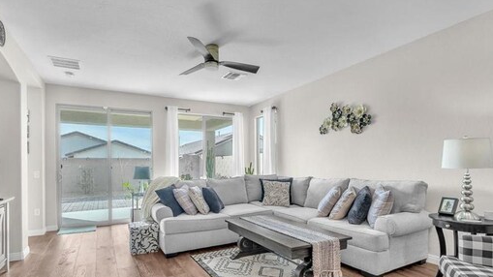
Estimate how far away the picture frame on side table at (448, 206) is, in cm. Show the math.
Edge pixels: (438, 206), (457, 206)
Actual size ≈ 19.2 cm
Size in the image = 457 − 438 = 19 px
Focal length ≈ 260 px
Depth = focal length × actual size / size in the image = 260 × 19.2 / 19 = 262.7 cm
